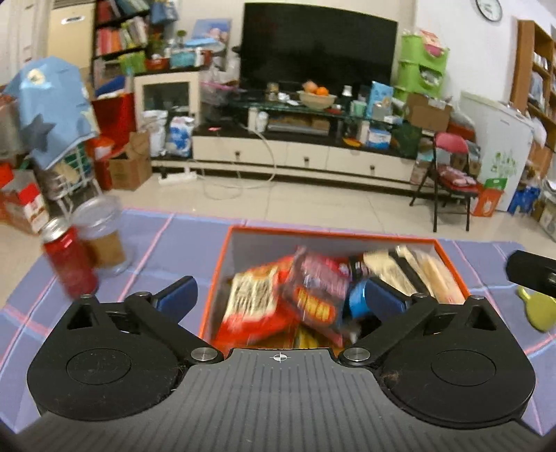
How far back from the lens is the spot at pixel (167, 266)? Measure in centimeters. It's about 38.7 cm away.
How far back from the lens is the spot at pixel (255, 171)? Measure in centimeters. It's about 154.5 cm away.
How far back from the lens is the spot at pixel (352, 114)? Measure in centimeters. It's about 148.4 cm away.
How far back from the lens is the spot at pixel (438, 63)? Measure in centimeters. It's about 142.4 cm away.
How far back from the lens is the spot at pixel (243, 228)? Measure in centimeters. It's about 32.4 cm away.
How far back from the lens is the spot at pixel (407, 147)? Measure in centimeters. It's about 142.5 cm away.
